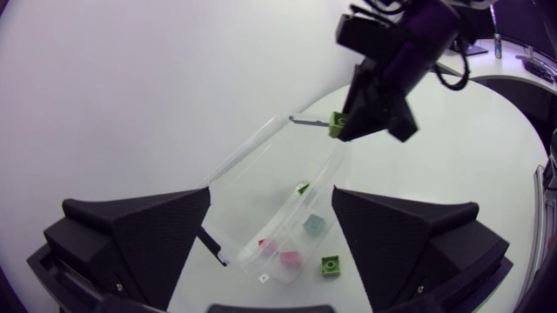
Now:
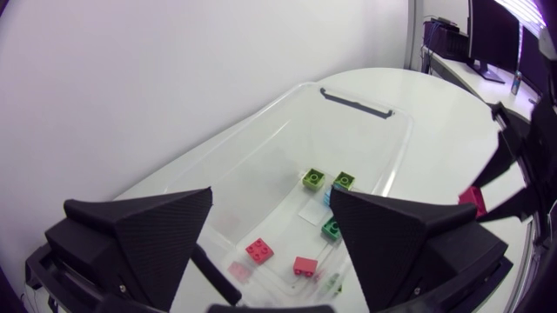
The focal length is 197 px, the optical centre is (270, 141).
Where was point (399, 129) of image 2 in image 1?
hidden
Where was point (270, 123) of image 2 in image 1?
[253, 148]
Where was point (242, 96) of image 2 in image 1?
[239, 133]
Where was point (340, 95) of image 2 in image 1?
[304, 117]
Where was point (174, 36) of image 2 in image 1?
[175, 92]
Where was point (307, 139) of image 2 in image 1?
[290, 157]
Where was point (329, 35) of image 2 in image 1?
[306, 65]
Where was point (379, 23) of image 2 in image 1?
hidden
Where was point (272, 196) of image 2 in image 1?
[269, 206]
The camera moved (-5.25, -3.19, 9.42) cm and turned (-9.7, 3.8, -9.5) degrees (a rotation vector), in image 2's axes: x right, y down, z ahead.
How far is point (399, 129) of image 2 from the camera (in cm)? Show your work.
In image 1: hidden, so can't triangulate
Depth by eye: about 21.4 cm
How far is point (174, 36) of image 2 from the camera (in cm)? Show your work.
In image 1: (175, 92)
Lens distortion: too large to triangulate
Depth by eye: about 35.0 cm
